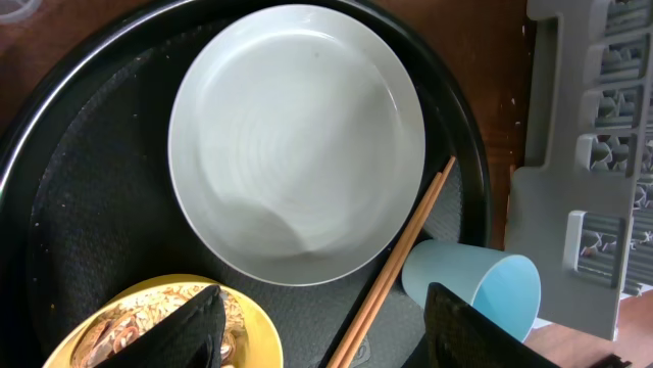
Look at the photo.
In this image, how far are the gripper's fingertips from the plate at (296, 138)? No need to be exact.
156 mm.
